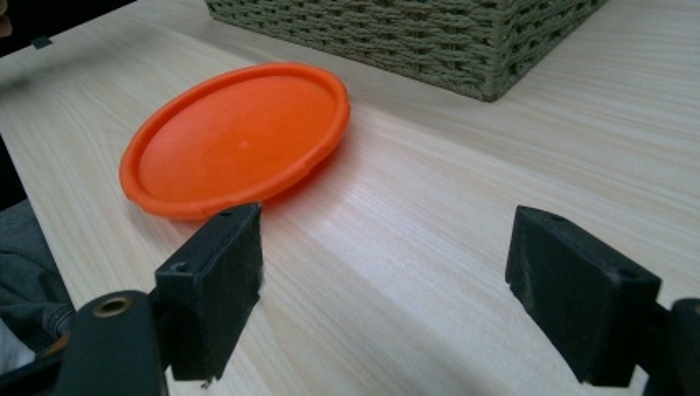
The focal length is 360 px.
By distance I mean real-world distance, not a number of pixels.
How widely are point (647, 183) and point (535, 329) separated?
0.096m

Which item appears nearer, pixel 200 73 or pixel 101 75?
pixel 200 73

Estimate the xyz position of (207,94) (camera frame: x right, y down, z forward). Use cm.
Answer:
(-11.0, -7.9, 27.6)

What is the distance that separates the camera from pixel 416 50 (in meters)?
0.245

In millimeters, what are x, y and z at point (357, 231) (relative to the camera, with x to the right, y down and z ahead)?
(4, 17, 181)

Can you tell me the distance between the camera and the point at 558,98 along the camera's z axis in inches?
8.69

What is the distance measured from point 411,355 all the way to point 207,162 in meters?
0.172

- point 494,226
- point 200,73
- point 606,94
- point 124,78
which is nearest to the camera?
point 494,226

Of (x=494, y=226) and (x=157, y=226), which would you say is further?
(x=157, y=226)

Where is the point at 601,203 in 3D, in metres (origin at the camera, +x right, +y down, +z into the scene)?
(0.117, 0.003, 0.166)

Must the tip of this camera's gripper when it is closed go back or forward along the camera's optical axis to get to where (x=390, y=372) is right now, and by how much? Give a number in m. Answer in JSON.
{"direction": "forward", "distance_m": 0.022}

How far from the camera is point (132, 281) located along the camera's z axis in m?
0.188

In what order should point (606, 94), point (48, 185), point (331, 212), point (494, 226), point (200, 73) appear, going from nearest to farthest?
1. point (494, 226)
2. point (331, 212)
3. point (606, 94)
4. point (48, 185)
5. point (200, 73)

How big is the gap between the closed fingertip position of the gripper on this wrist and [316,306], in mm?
66

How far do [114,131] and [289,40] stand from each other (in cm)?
17.8

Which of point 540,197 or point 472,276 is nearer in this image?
point 472,276

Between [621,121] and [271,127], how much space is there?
8.26 inches

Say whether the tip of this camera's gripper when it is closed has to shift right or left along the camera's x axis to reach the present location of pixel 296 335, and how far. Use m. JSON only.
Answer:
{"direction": "left", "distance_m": 0.031}

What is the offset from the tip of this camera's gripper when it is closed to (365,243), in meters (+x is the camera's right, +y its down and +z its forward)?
(-0.001, 0.016, 0.064)

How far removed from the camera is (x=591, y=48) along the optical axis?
0.249 m

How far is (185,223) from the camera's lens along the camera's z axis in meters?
0.209

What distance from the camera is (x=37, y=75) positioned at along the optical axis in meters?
0.431

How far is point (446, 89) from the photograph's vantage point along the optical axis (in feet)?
0.816

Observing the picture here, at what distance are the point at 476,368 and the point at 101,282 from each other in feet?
0.623

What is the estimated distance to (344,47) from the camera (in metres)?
0.299

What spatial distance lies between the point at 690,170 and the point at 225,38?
40.7 cm

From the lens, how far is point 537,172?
0.608ft
